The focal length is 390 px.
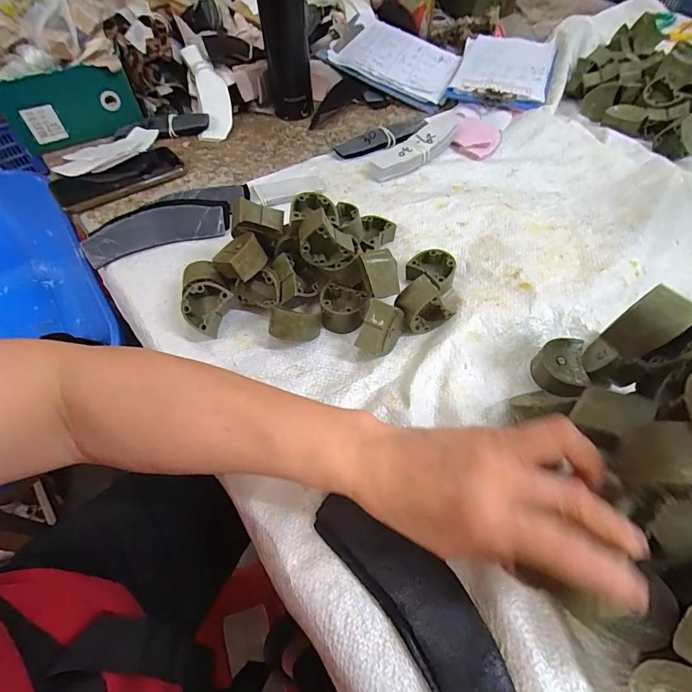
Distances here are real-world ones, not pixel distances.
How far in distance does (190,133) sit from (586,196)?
561 millimetres

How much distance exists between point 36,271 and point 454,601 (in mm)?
921

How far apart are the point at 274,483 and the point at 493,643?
0.168m

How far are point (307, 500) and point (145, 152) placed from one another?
540 mm

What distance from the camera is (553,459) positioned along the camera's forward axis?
0.201 m

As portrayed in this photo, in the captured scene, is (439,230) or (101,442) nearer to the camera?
(101,442)

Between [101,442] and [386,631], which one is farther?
[386,631]

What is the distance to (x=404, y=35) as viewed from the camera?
0.709 metres

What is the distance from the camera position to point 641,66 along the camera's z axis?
2.004 feet

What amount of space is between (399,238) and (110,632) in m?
0.433

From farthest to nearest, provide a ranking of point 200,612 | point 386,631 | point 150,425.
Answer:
point 200,612
point 386,631
point 150,425

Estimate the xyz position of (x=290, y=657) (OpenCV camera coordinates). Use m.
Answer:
(-0.084, 0.471, 0.588)

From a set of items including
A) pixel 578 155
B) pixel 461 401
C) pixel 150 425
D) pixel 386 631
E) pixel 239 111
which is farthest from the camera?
pixel 239 111

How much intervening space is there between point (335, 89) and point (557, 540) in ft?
2.322

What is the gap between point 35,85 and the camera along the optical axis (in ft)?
1.707

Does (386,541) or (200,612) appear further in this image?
(200,612)

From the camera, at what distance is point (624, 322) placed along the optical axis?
265 millimetres

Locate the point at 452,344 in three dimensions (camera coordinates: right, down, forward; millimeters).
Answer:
(94, -1, 342)

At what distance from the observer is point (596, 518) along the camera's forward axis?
0.182 m

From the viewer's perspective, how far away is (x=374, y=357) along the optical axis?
1.164 ft

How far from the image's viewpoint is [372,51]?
67.4 centimetres

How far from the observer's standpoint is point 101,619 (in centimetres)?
27.1

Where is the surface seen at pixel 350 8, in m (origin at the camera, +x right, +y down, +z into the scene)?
(0.009, -0.636, 0.731)
